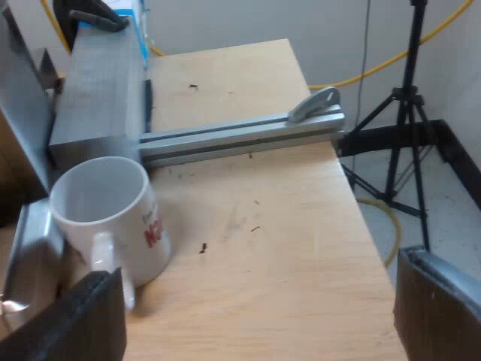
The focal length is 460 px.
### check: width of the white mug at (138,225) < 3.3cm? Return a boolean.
false

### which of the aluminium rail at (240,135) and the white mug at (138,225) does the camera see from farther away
the aluminium rail

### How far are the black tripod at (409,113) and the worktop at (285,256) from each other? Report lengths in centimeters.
85.2cm

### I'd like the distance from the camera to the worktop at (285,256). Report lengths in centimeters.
43.0cm

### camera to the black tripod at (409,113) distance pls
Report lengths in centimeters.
115.5cm

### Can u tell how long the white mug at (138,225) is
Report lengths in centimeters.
12.1cm

